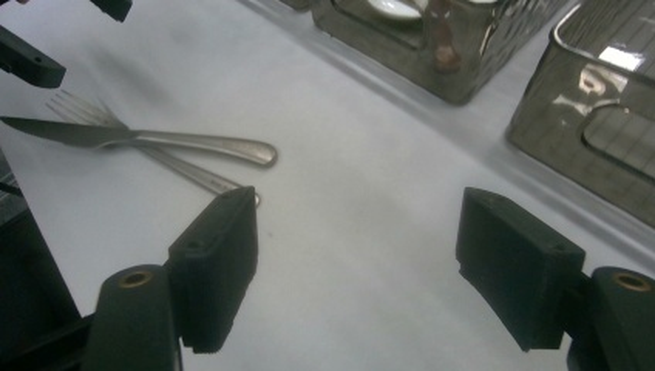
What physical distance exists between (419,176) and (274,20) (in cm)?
19.9

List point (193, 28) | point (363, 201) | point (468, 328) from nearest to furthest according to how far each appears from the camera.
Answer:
point (468, 328), point (363, 201), point (193, 28)

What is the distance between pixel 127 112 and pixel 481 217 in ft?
0.945

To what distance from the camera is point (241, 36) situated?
0.298 meters

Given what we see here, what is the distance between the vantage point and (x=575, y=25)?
0.166 metres

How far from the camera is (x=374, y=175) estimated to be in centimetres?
21.6

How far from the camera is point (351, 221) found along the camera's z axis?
0.205m

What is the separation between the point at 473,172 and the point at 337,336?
0.126 m

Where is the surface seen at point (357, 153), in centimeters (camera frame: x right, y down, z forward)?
(2.0, -2.1, 22.6)

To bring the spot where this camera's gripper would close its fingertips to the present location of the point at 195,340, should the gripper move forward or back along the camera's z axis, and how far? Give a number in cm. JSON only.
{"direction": "back", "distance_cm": 4.3}

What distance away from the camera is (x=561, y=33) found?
0.516 ft

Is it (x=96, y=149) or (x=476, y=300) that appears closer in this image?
(x=476, y=300)

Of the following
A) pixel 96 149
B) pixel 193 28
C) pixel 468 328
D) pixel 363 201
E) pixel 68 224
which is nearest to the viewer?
pixel 468 328

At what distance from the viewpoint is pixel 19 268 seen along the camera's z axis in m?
0.273

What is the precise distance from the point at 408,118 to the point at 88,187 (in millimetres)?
238

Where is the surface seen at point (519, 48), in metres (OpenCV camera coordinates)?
(0.139, -0.099, 0.240)

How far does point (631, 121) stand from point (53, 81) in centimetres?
29.5

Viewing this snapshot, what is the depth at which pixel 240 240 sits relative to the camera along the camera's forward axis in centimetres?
8.3

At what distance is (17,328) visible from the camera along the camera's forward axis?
0.746 ft

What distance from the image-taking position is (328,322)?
0.593ft

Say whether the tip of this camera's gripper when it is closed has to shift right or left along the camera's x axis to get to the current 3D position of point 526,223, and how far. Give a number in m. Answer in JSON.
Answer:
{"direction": "right", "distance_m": 0.037}

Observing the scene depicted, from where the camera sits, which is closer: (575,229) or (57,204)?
(575,229)

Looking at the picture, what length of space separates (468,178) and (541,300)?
0.480 ft

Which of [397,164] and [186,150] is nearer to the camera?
[397,164]

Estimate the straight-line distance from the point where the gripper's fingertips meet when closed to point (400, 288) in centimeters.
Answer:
9.2

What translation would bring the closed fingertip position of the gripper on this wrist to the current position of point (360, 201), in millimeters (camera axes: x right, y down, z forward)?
(12, 3, 97)

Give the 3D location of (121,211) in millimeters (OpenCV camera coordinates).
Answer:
(-144, 18, 234)
